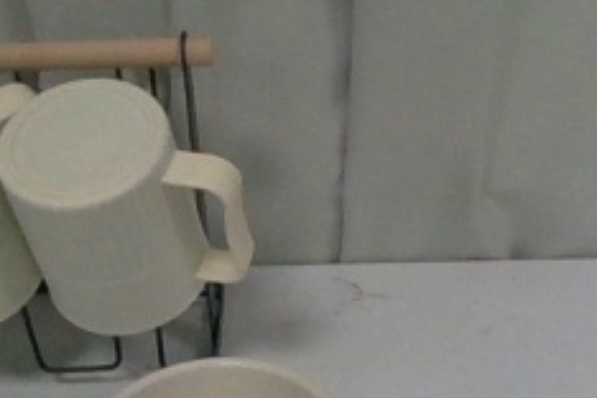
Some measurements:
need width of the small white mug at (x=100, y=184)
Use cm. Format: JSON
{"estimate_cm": 8.7}

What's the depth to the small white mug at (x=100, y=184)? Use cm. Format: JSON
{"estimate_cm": 41.1}

